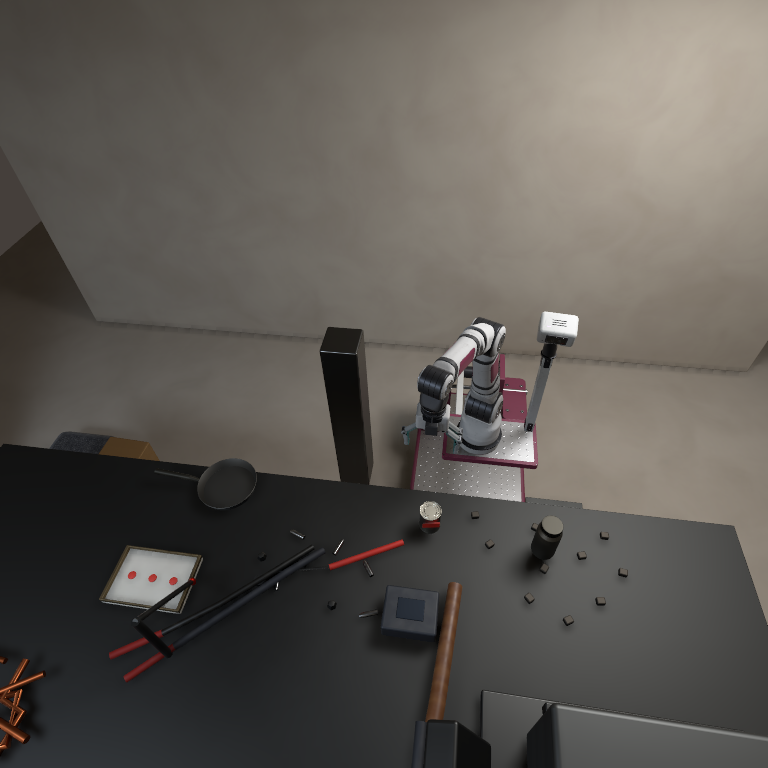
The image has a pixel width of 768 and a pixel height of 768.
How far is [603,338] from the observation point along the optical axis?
3227mm

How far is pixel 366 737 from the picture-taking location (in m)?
1.359

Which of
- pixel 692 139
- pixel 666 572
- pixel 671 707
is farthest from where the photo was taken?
pixel 692 139

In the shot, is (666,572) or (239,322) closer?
(666,572)

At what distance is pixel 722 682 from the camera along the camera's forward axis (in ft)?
4.662

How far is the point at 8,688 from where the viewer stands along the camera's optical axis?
4.664 feet

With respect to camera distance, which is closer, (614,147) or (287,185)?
(614,147)

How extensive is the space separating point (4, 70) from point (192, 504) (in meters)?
2.426

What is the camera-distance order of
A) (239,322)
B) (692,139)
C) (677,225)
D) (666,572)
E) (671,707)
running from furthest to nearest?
1. (239,322)
2. (677,225)
3. (692,139)
4. (666,572)
5. (671,707)

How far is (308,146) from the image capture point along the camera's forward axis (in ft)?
8.645

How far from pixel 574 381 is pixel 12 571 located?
114.76 inches

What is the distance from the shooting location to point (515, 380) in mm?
2722

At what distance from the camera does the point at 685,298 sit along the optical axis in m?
2.941

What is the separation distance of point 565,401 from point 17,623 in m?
2.762

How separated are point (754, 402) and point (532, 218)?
1750 millimetres

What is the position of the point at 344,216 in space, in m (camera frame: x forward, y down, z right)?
(2.888, -0.925, -0.218)

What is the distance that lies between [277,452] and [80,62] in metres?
2.151

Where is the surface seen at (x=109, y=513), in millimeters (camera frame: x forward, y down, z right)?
(1838, 455, -964)

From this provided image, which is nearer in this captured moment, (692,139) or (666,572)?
(666,572)

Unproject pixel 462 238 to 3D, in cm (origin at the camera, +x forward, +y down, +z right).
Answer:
(287.8, -80.0, 43.2)

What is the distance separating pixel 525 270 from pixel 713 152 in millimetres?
998

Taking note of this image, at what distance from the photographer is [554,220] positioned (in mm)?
2724

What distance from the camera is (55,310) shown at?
390.6 cm
